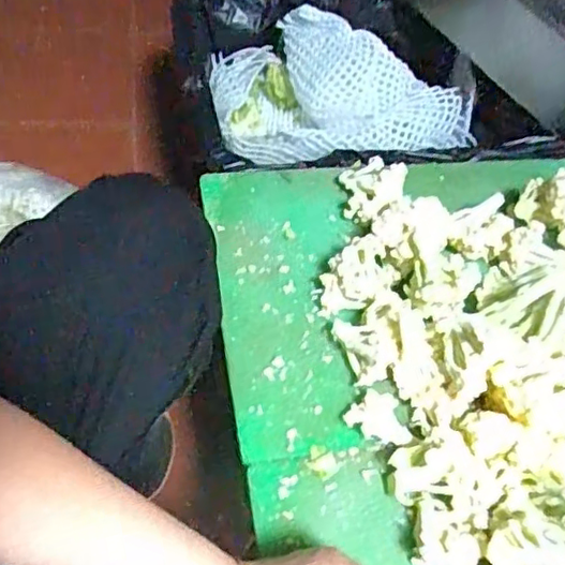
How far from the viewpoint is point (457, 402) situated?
0.62 metres

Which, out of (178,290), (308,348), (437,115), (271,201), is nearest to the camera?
(178,290)

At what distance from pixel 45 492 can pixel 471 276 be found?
44.0 centimetres

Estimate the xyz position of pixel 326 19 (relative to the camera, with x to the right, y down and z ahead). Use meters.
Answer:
(0.068, -0.405, 1.002)

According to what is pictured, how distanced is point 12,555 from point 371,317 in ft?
1.30

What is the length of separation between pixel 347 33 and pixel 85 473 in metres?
0.78

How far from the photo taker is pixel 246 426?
610 millimetres

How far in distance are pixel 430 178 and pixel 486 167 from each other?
81 millimetres

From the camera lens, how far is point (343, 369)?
0.66 m

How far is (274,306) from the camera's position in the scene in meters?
0.69

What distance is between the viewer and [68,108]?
117.3cm

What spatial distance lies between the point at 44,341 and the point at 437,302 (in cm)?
38.0

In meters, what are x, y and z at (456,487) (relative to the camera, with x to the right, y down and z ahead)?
(0.149, 0.176, 0.573)

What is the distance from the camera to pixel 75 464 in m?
0.42

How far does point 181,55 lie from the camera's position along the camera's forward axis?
1139 mm

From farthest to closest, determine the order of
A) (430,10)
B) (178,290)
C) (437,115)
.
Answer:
(430,10)
(437,115)
(178,290)

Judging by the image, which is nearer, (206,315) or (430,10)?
(206,315)

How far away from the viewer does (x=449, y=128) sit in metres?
0.96

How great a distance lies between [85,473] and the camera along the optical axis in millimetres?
421

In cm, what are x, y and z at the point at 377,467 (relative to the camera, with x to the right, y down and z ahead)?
(8.7, 16.9, 60.4)

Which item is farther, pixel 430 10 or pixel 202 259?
pixel 430 10

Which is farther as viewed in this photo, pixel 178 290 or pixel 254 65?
pixel 254 65

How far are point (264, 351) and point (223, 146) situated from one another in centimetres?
32.5
